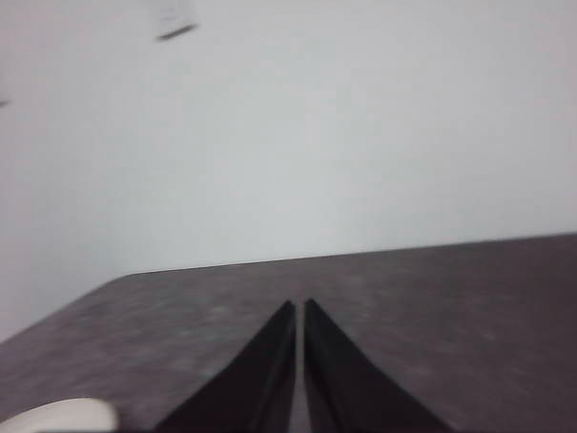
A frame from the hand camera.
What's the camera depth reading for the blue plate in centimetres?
Blue plate not visible.

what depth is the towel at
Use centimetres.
Towel not found.

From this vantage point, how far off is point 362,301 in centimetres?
60.8

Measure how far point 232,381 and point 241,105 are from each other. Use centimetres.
75.2

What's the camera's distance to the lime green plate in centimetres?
Not in view.

